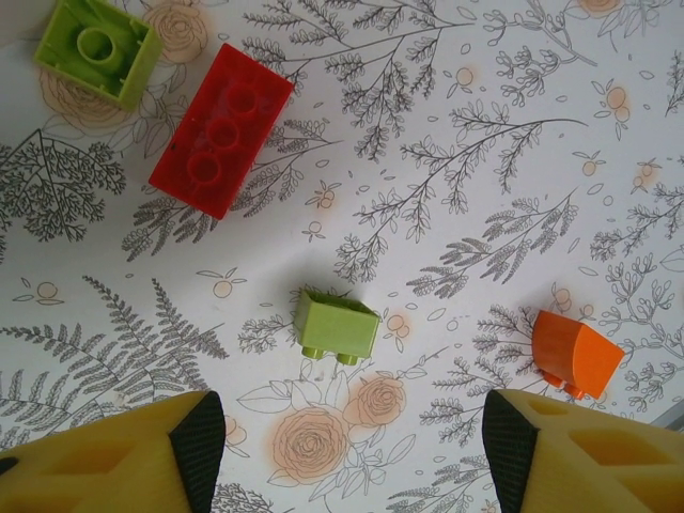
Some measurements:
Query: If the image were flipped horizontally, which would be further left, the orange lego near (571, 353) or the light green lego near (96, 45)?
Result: the orange lego
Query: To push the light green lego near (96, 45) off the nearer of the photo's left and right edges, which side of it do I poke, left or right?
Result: right
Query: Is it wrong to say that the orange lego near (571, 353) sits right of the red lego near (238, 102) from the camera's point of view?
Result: no
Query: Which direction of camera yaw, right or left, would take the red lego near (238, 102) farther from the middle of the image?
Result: right
